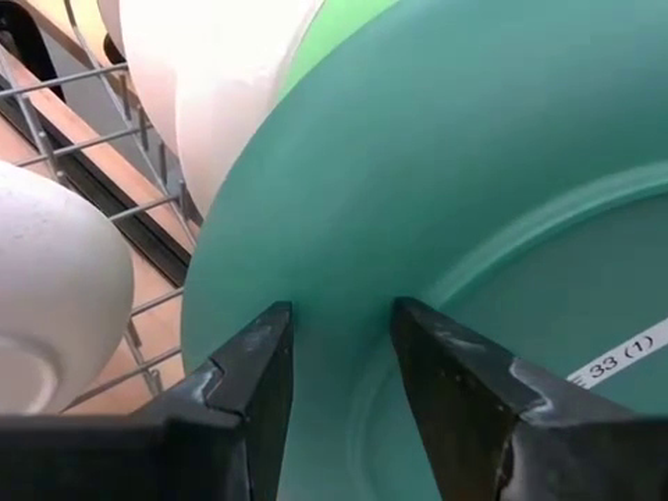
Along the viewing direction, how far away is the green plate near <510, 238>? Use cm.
~10.5 cm.
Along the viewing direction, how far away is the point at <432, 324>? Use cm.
~9.0 cm.
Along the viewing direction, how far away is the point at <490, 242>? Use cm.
~10.6 cm.
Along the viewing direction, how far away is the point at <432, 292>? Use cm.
~10.9 cm.
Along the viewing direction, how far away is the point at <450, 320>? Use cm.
~9.2 cm.
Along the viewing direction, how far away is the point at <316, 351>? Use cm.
~11.5 cm.
